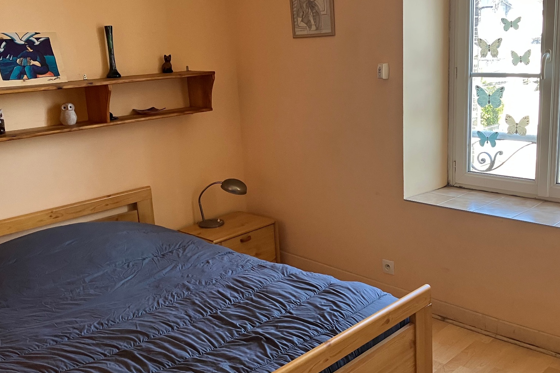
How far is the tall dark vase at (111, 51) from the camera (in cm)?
321.1
